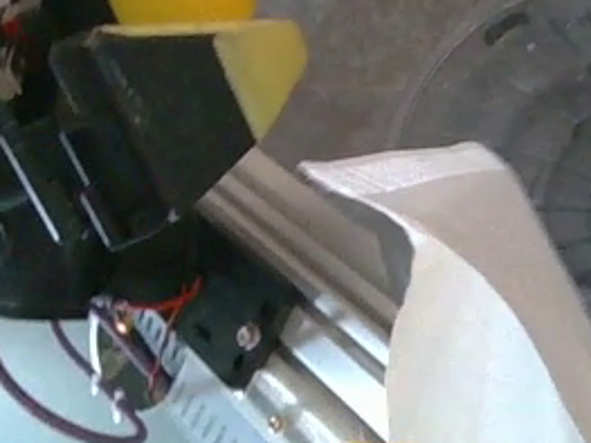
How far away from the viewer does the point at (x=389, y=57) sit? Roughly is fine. 466 mm.
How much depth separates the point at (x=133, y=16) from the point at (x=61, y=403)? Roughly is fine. 263 mm.
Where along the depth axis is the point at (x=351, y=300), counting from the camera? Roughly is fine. 469 mm.
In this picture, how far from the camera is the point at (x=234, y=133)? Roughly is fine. 270 mm.
